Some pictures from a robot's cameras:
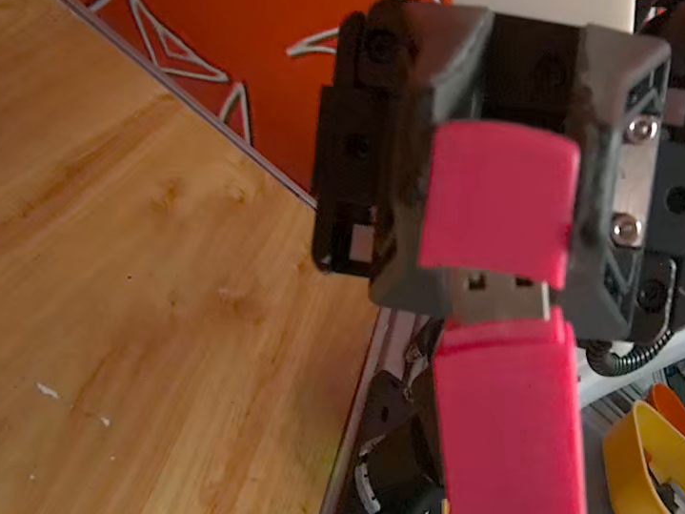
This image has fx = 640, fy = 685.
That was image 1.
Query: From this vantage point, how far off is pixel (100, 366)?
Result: Estimated at 17.7 inches.
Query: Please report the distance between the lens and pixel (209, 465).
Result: Pixel (209, 465) sits about 17.8 inches away.
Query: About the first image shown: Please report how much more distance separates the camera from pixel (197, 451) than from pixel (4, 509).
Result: Pixel (197, 451) is 3.0 inches farther back.
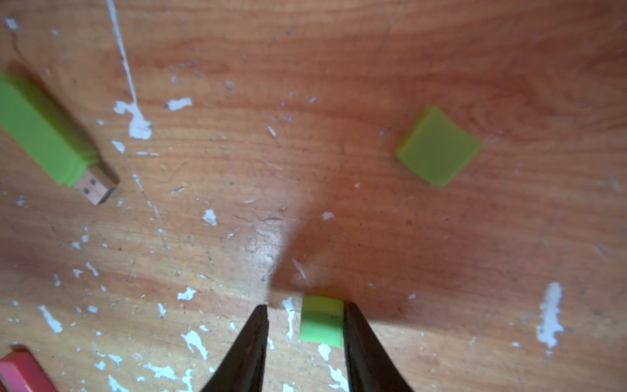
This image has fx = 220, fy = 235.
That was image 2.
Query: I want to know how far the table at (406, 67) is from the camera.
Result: I'd estimate 2.7 inches.
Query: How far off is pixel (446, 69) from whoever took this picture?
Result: 2.6 inches from the camera.
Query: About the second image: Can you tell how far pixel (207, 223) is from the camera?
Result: 3.8 inches.
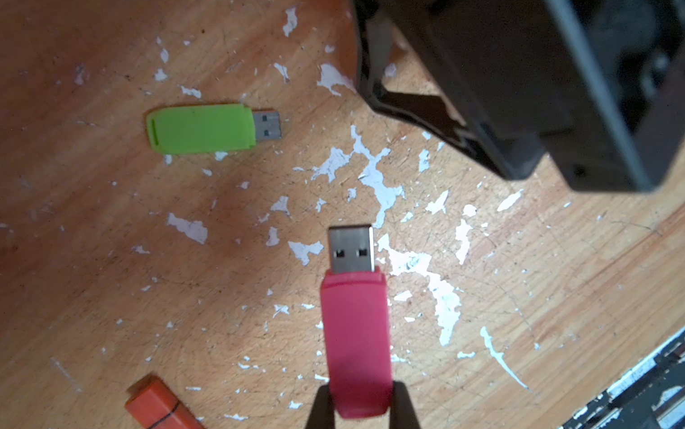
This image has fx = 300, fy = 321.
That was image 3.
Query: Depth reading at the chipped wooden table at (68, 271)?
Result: About 5.9 inches.
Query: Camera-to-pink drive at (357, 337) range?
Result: About 3.2 inches from the camera.
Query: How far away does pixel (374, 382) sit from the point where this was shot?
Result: I'd estimate 3.2 inches.
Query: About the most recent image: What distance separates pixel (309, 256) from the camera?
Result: Around 6.1 inches.
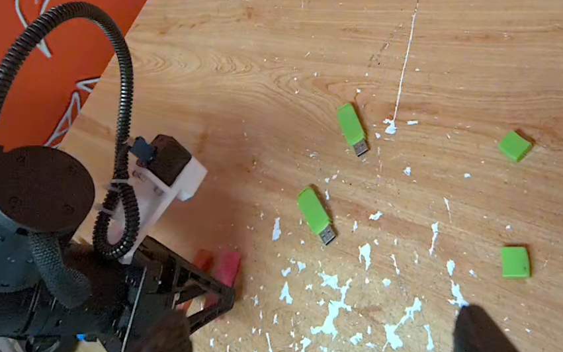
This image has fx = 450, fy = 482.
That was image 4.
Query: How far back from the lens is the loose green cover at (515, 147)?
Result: Roughly 12.8 inches.
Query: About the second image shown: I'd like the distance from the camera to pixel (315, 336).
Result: Estimated at 3.6 inches.
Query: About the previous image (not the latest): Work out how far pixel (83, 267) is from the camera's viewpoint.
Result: 5.9 inches from the camera.
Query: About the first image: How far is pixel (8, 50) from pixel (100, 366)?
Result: They're about 9.7 inches apart.
